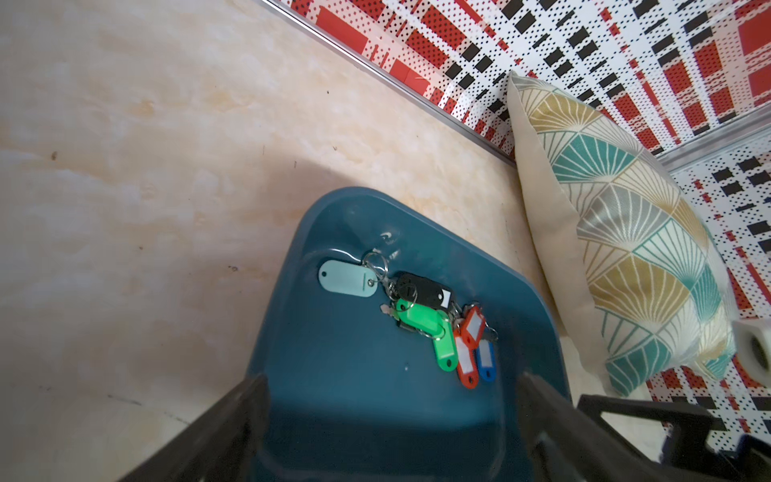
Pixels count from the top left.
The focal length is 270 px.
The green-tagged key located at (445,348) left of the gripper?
No
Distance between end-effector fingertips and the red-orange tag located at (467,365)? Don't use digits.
Seven inches
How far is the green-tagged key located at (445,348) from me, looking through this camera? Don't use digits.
Nine inches
